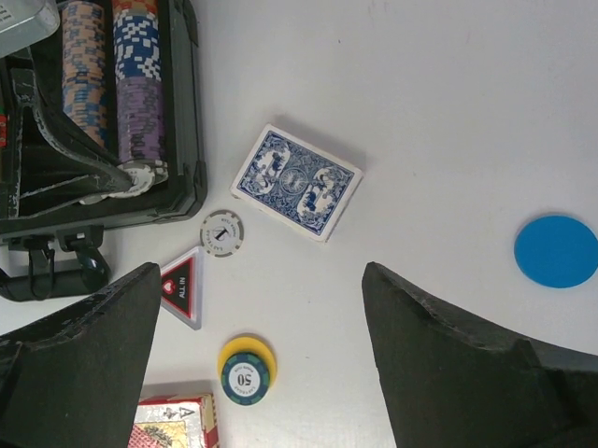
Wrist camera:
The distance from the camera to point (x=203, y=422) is 31.1 centimeters.
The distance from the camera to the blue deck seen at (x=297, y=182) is 31.9 centimeters.
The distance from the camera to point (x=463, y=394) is 7.8 centimeters.
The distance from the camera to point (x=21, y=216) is 23.6 centimeters.
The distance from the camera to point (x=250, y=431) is 32.3 centimeters.
